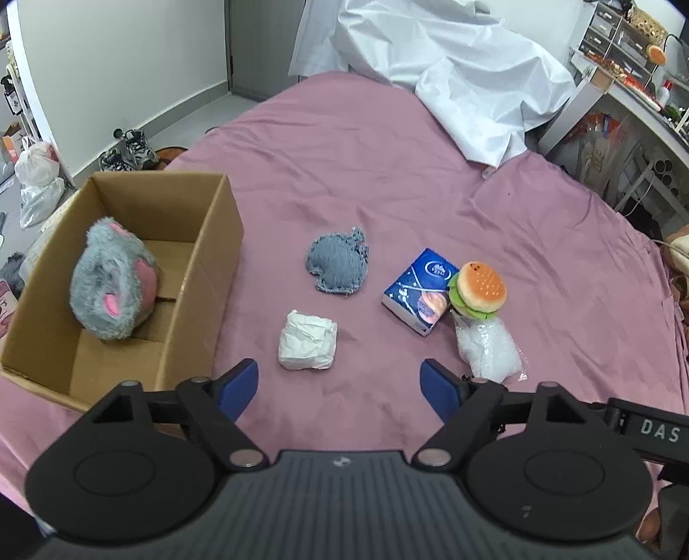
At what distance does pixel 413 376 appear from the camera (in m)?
0.26

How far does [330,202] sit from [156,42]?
1.28 metres

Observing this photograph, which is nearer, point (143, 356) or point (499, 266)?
point (143, 356)

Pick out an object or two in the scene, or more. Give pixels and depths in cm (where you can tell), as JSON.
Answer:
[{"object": "cardboard box", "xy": [207, 276], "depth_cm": 21.5}, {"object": "cluttered desk", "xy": [637, 78]}, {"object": "blue tissue pack", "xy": [420, 297], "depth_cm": 27.6}, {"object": "burger plush", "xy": [479, 289], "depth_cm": 25.1}, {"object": "white wad", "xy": [307, 341], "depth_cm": 24.3}, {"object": "crumpled white sheet", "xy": [439, 73], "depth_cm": 53.4}]

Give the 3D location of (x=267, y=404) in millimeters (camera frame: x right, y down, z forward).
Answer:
(-59, 93, 240)

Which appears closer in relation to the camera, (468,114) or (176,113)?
(468,114)

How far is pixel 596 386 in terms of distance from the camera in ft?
0.82

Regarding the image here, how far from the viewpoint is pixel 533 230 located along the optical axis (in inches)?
14.72

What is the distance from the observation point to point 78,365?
0.728ft

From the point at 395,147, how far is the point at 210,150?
264mm

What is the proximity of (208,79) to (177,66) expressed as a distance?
0.728ft

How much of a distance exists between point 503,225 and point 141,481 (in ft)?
1.39

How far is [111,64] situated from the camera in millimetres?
751

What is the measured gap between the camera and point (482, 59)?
0.53 meters

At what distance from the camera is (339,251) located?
0.30 meters

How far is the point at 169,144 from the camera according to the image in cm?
112.5

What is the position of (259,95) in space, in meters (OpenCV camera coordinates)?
(-0.396, -0.939, 1.334)
